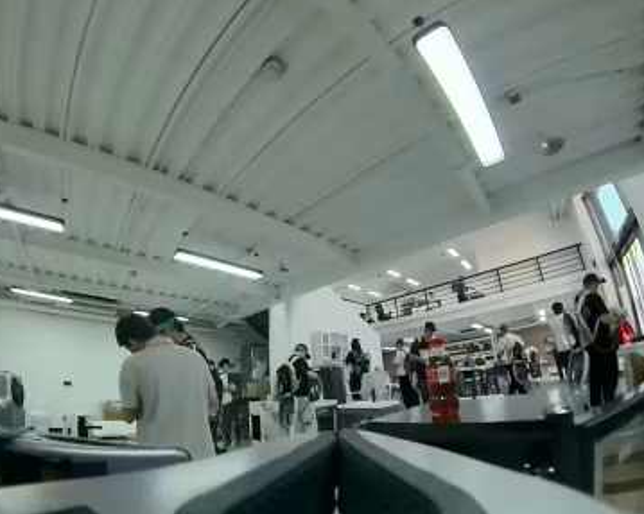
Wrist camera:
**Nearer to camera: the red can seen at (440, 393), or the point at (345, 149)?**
red can seen at (440, 393)

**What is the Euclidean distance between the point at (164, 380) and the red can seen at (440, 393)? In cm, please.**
114.4

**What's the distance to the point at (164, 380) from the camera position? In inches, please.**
40.9

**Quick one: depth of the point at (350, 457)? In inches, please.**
3.4

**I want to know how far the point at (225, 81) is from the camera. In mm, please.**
1583

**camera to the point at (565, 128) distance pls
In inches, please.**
71.2

